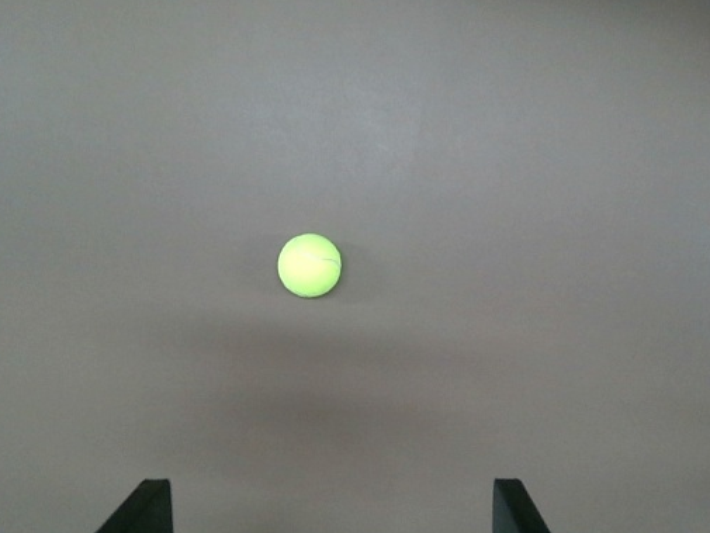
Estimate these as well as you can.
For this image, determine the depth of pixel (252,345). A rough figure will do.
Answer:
0.62 m
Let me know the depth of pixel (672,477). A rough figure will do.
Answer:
0.63 m
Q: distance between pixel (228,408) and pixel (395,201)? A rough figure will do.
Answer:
0.30 m
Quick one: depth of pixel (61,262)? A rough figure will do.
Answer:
0.61 m
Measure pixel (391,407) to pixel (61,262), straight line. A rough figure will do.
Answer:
0.41 m
